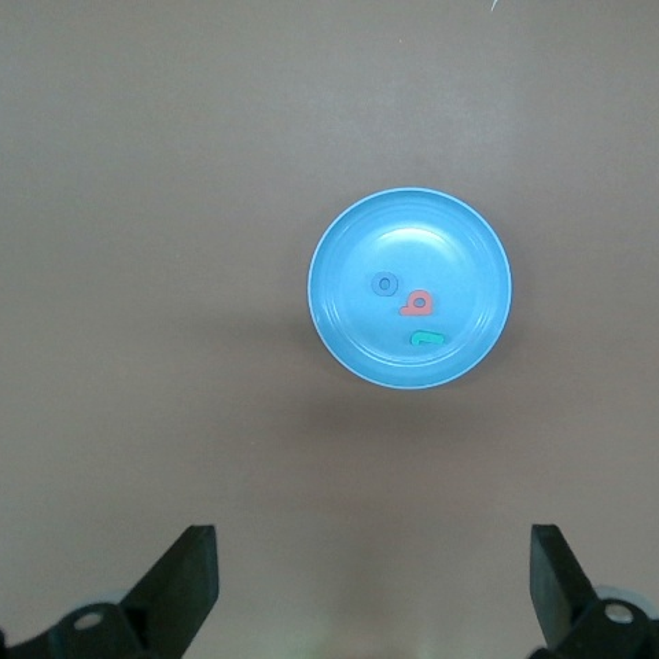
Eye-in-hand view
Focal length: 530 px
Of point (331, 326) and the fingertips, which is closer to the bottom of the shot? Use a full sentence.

The fingertips are closer to the bottom edge than point (331, 326).

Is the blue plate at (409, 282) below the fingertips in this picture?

No.

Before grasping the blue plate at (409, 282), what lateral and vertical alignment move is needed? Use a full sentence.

Getting the TCP in line with the blue plate takes 1 centimeter to the right and 8 centimeters up.

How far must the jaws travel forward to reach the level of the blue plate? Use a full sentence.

The forward offset of the blue plate from the gripper's fingertips along the gripper's pointing direction is 38 centimeters.

